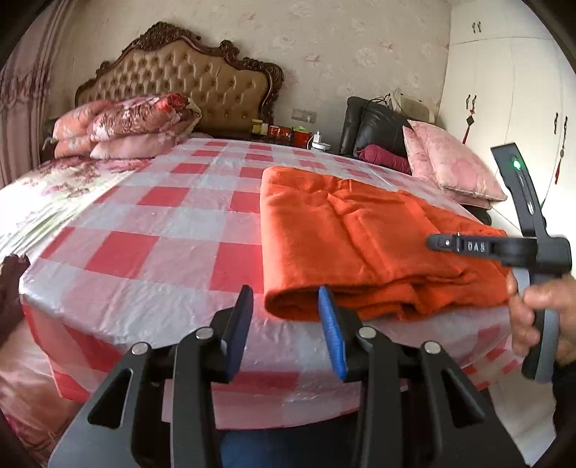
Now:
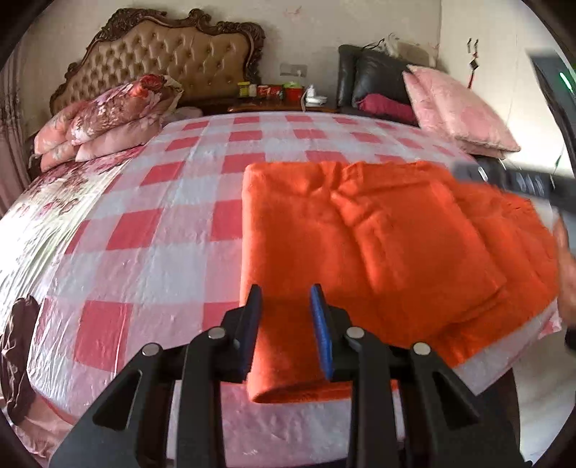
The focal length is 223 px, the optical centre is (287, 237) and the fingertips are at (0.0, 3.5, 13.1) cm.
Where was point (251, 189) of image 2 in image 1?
[269, 182]
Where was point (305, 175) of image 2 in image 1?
[310, 179]
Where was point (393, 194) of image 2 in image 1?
[374, 204]
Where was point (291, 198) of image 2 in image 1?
[298, 192]
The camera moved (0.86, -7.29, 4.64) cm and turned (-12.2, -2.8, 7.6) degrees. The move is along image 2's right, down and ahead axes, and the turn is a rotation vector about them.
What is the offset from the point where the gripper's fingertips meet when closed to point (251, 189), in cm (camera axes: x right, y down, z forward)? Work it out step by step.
Same point in image 1: (269, 182)
Lens distortion: small
With the camera's turn undone = (269, 182) rotated by (12.2, 2.8, -7.6) degrees = (268, 131)
Parallax in y = 131 - 189 = -58 px
Pixels from centre = 131 - 237 = -106 px
Depth = (focal length × move down - pixels from centre × move ahead) / parallax = (223 × (-7.29) - (-106) × 4.64) / (-58) = (-1625.67 - (-491.84)) / (-58) = -1133.83 / (-58) = 19.5 cm
Right of the camera = (x - centre x) × depth / focal length = (251 - 287) × 19.5 / 223 = -3.1 cm
Down from the camera = (y - centre y) × depth / focal length = (189 - 237) × 19.5 / 223 = -4.2 cm
Offset = (right, down, depth) - fingertips = (-3.1, -4.2, 19.5) - (0.0, 3.5, 13.1) = (-3.1, -7.7, 6.4) cm
Between the fingers? no
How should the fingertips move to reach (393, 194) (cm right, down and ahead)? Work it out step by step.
Same point in image 1: (374, 204)
Lens distortion: small
With the camera's turn undone = (374, 204) rotated by (12.2, 2.8, -7.6) degrees = (384, 139)
Parallax in y = 139 - 194 = -55 px
Pixels from centre = 139 - 237 = -98 px
Depth = (focal length × move down - pixels from centre × move ahead) / parallax = (223 × (-7.29) - (-98) × 4.64) / (-55) = (-1625.67 - (-454.72)) / (-55) = -1170.95 / (-55) = 21.3 cm
Right of the camera ≈ 11.2 cm
Down from the camera ≈ -4.5 cm
Offset = (right, down, depth) - fingertips = (11.2, -4.5, 21.3) - (0.0, 3.5, 13.1) = (11.2, -8.0, 8.2) cm
Between the fingers? no
